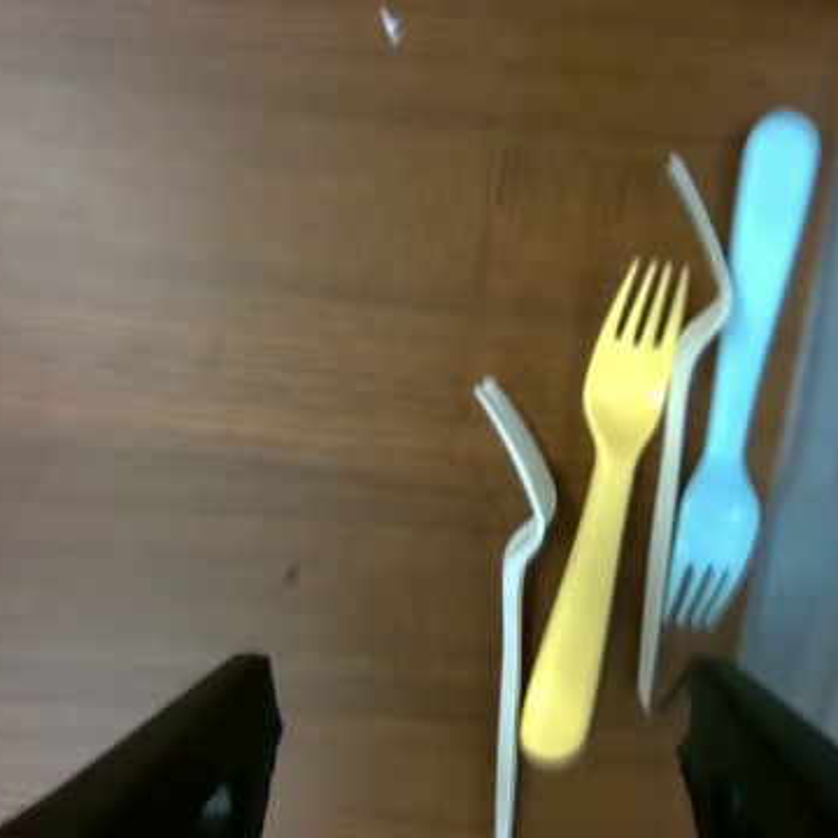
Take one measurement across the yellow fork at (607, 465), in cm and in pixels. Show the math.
Actual size ~ 16.2 cm
Endpoints: (539, 762), (655, 260)
Size in pixels = sqrt((655 - 539)**2 + (762 - 260)**2) = 515 px
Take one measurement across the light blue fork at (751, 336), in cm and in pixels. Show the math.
Actual size ~ 15.9 cm
Endpoints: (698, 628), (793, 113)
Size in pixels = sqrt((793 - 698)**2 + (628 - 113)**2) = 524 px
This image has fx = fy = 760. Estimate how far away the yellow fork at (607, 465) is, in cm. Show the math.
Distance = focal length * actual size / size in pixels = 760 * 16.2 / 515 = 23.9 cm
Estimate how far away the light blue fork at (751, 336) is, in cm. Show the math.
Distance = focal length * actual size / size in pixels = 760 * 15.9 / 524 = 23.1 cm
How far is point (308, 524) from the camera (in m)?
0.233
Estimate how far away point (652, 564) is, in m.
0.237
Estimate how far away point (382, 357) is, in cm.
22.7
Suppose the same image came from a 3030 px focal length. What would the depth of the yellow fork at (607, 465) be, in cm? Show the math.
Distance = focal length * actual size / size in pixels = 3030 * 16.2 / 515 = 95.3 cm
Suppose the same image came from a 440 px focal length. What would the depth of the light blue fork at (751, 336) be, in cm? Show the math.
Distance = focal length * actual size / size in pixels = 440 * 15.9 / 524 = 13.4 cm
